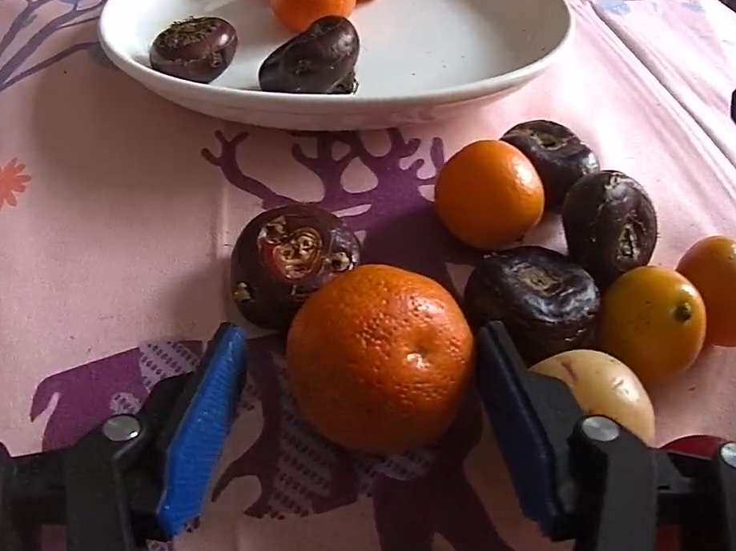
Operator: What's the camera's distance to the small smooth orange kumquat-like fruit at (487, 185)?
Robot: About 15.0 centimeters.
Operator: How wide do my fingers need to spread to hold the small smooth orange kumquat-like fruit at (487, 185)?
Robot: About 3.5 centimeters.
Operator: What's the camera's distance to the white oval plate at (469, 23)?
Robot: About 27.2 centimeters.
